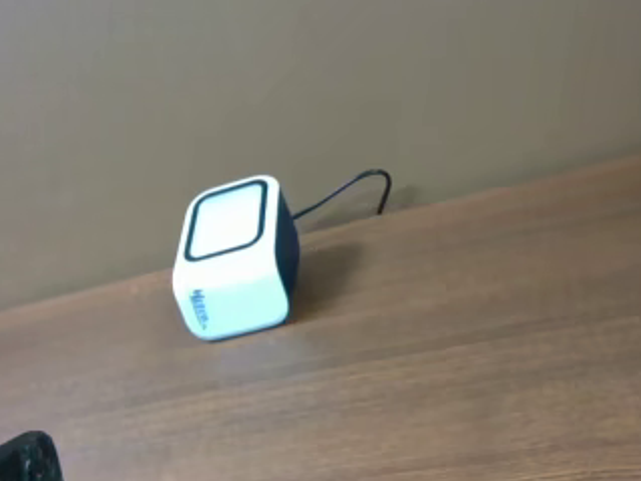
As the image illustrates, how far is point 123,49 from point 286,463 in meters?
0.43

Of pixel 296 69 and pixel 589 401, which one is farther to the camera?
pixel 296 69

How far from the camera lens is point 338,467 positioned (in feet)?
1.19

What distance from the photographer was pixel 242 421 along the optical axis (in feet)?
1.42

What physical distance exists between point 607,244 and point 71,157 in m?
0.53

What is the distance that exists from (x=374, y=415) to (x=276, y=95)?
343 millimetres

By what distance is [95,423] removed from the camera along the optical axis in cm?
49.7

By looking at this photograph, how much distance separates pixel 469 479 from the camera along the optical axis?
32.2 centimetres

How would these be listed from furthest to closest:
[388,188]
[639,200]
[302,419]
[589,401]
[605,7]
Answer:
[388,188] → [605,7] → [639,200] → [302,419] → [589,401]

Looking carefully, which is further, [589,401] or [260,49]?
[260,49]

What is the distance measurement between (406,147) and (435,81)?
0.07 metres

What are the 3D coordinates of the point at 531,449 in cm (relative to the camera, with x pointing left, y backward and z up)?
(-10.7, -32.3, -10.6)

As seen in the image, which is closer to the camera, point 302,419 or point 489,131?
point 302,419

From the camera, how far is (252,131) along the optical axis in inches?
25.41

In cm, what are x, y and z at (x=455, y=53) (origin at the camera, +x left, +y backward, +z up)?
(-12.2, -57.4, 16.8)

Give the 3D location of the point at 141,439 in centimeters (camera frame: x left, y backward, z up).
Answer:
(12.0, -45.6, -13.5)

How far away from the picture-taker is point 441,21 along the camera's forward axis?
563 mm

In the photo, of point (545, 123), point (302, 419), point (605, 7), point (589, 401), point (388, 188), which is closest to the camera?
point (589, 401)

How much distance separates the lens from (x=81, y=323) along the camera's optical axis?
0.67m

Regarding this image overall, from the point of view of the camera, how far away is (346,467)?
0.36 metres

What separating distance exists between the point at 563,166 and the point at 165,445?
426 mm

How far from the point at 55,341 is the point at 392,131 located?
1.267 ft

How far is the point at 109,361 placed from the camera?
1.896 feet
